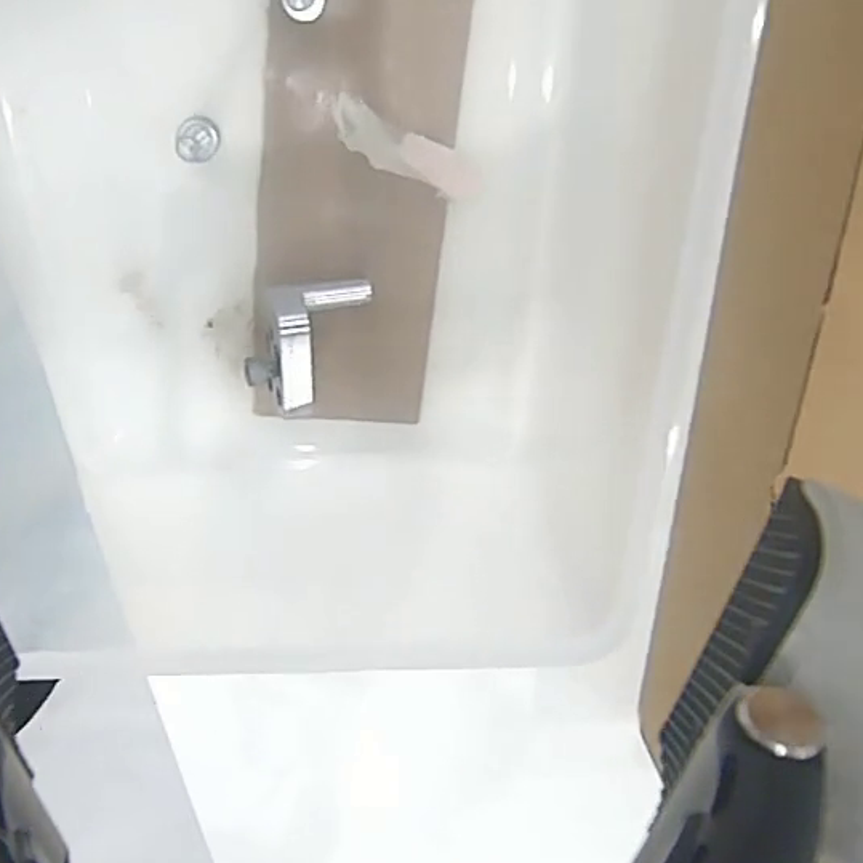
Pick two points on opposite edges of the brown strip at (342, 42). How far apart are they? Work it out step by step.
Real span ~ 5.9 cm
Endpoints: (266, 33), (466, 57)
Span in the image = sqrt((466 - 266)**2 + (57 - 33)**2) = 201 px
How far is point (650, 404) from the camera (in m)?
0.185
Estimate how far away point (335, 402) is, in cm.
28.4
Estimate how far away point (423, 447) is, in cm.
29.6
